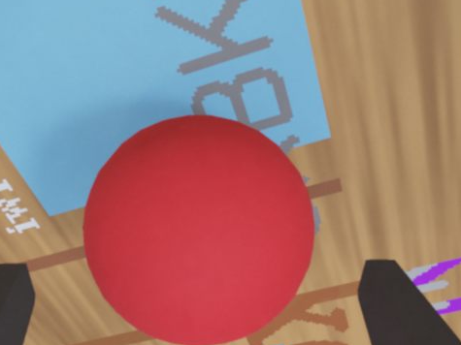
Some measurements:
Q1. What's the remaining forward stroke to pixel [323, 332]?
A1. 1.5 cm

Q2. Need the left-right offset of pixel [323, 332] wrt the fingertips.
A2. 3.5 cm right

Q3. Please report the distance between the fingertips and the ball at [198, 231].
A3. 3.6 cm

